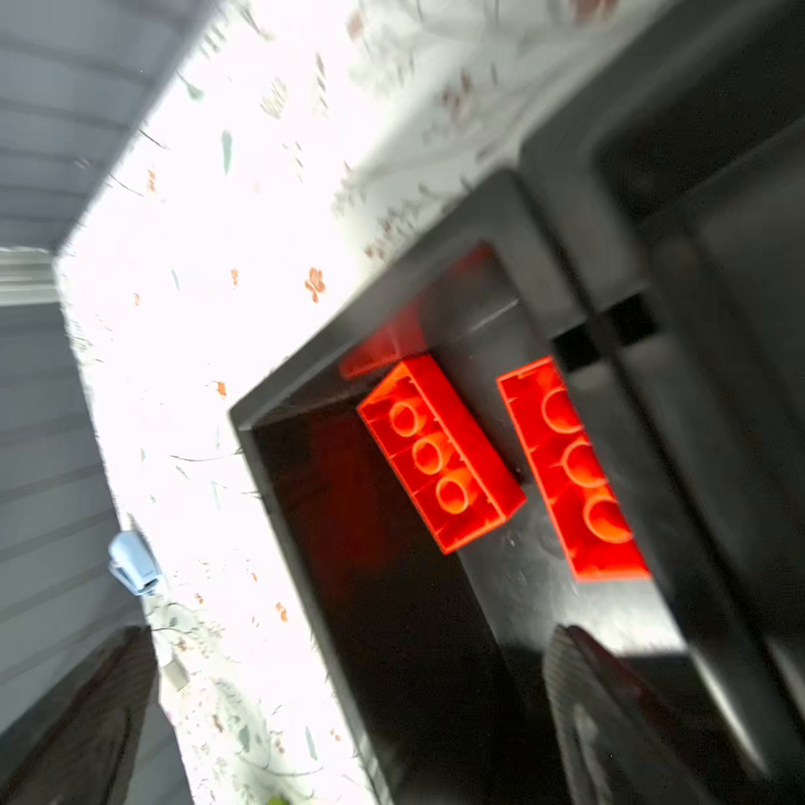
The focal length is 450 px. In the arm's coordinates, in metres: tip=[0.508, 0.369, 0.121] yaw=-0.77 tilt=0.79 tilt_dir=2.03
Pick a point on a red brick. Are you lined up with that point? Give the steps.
Red brick: pixel (439, 452)
Spot straight below the gripper: (548, 495)
Gap right in the picture ≈ -0.033 m
Gap up in the picture ≈ 0.014 m
Picture right, in the arm's axes = (cos(yaw), sin(yaw)) = (cos(-0.77), sin(-0.77)) = (0.718, -0.696)
Picture up, in the arm's axes = (-sin(yaw), cos(yaw)) = (0.696, 0.718)
Move = gap right × picture right + gap up × picture up = -0.033 × (0.718, -0.696) + 0.014 × (0.696, 0.718) = (-0.014, 0.033) m
New position = tip + move = (0.508, 0.369) + (-0.014, 0.033) = (0.494, 0.402) m
Distance to move = √((-0.014)² + 0.033²) = 0.036 m
Lined up (within 0.02 m)? 0.036 ≥ 0.02, so no
